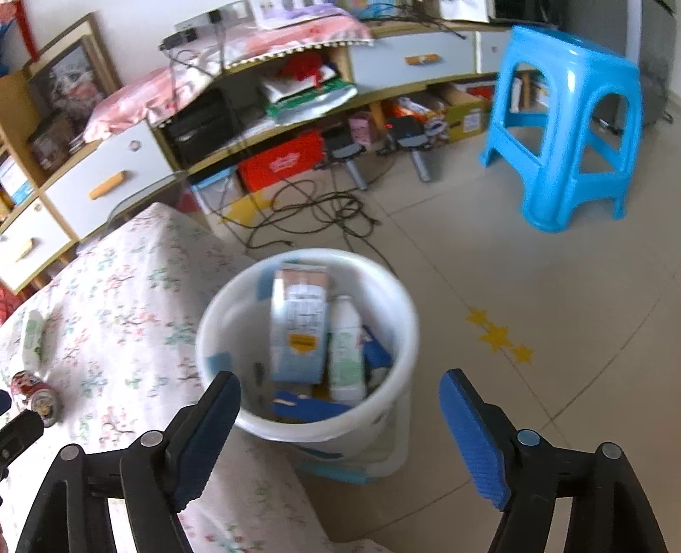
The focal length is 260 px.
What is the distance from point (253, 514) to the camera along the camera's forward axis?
6.17 inches

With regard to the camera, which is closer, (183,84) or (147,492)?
(147,492)

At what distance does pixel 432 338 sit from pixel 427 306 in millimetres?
68

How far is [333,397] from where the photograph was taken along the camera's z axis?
27.6 cm

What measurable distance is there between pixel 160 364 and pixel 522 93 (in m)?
1.38

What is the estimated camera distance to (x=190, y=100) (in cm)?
48.7

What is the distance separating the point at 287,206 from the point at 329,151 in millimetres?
195

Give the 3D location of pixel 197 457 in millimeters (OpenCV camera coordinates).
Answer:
(-40, 47, 64)

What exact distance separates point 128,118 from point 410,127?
0.75 meters

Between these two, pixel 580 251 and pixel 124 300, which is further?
pixel 580 251

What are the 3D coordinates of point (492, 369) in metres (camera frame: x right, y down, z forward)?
(0.270, 0.134, 0.428)

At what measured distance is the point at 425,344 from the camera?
481mm

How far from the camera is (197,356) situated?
22.5cm

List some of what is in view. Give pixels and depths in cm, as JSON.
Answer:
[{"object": "round white plastic bucket", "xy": [222, 314], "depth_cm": 25.5}]

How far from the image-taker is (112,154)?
1.612 feet

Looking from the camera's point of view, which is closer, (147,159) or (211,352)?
(211,352)

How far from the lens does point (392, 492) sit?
1.165 feet

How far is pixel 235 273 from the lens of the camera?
427 mm
